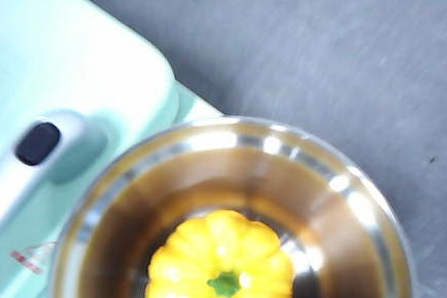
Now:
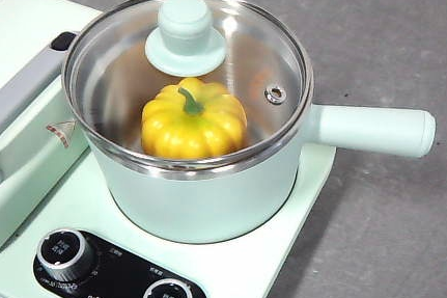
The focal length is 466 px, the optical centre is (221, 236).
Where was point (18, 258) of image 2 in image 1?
out of view
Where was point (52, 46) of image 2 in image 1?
[19, 153]
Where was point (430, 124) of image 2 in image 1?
out of view
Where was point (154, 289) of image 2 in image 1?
out of view
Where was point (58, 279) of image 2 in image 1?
out of view
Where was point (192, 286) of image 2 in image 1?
out of view
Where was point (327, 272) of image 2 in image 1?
out of view
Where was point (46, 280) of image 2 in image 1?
out of view
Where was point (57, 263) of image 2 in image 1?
out of view
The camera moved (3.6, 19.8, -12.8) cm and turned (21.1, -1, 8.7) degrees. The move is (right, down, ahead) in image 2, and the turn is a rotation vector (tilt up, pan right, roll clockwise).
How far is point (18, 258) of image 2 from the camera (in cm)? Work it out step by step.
Match in image 1: out of view, so can't triangulate
Depth ≈ 34.2 cm
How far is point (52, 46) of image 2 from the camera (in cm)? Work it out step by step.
Match in image 1: (19, 153)
Lens distortion: small
Without the rotation = (19, 153) rotated by (-21.1, 1, -8.7) degrees = (29, 357)
Parallax in y = 357 - 46 = 311 px
Pixels from centre = 357 - 236 = 121 px
Depth = (focal length · move down - pixels from centre · move ahead) / parallax = (466 · 19.8 - 121 · (-12.8)) / 311 = (9226.8 - (-1548.8)) / 311 = 10775.6 / 311 = 34.6 cm
